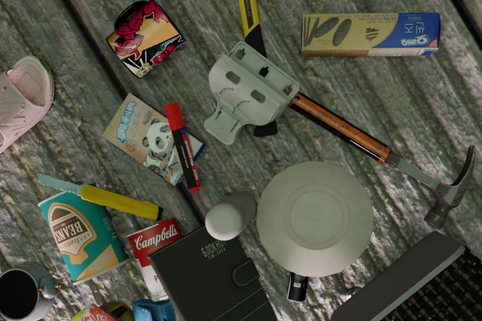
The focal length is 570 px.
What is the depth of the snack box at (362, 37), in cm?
87.3
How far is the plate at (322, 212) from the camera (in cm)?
90.7
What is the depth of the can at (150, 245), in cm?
93.6
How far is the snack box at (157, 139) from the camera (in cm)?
94.3
